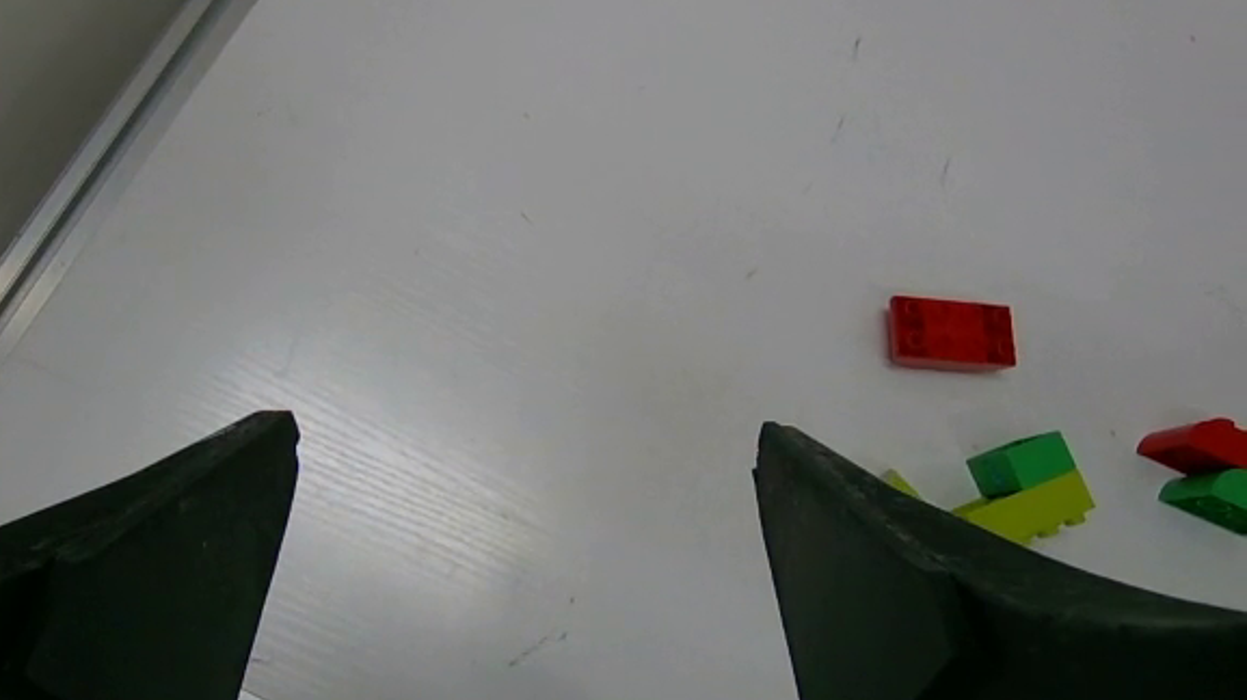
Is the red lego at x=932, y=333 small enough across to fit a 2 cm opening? no
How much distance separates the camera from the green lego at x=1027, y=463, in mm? 388 mm, roughly.
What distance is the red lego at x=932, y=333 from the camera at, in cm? It's about 41.3 cm away.
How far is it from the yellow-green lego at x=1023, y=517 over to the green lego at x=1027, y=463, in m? About 0.025 m apart.
